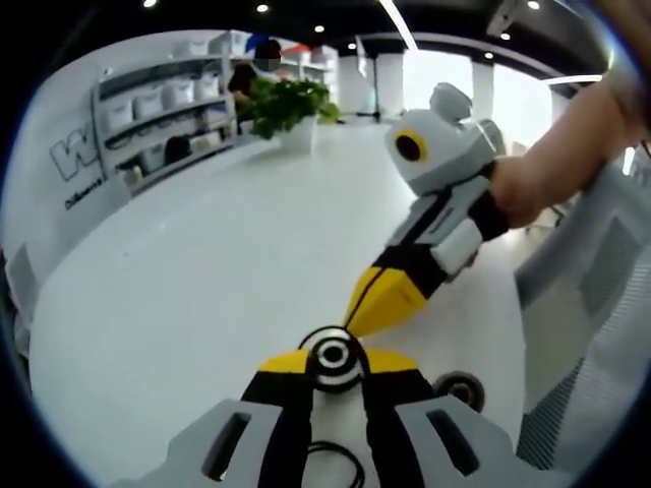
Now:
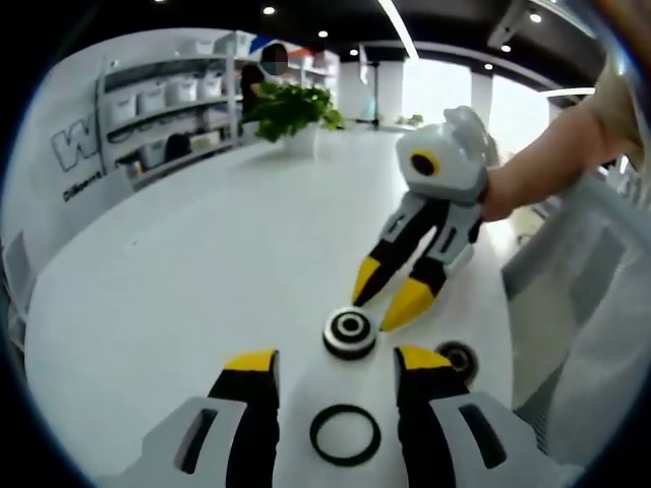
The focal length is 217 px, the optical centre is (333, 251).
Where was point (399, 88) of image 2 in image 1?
[399, 80]
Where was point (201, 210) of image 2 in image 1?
[192, 216]
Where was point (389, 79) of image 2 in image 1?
[388, 72]
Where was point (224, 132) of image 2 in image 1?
[224, 132]
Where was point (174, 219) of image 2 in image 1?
[165, 226]
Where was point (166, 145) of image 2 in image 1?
[165, 149]
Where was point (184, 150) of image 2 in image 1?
[184, 153]
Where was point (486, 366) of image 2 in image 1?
[493, 397]
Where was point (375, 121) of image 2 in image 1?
[377, 114]
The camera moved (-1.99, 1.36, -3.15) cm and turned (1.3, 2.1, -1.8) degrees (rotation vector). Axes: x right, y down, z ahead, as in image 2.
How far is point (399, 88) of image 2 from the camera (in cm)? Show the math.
Same point in image 1: (399, 80)
Lens distortion: too large to triangulate
Depth ≈ 378.3 cm
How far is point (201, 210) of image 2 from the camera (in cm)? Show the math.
Same point in image 1: (192, 216)
Lens distortion: too large to triangulate
Depth ≈ 39.1 cm
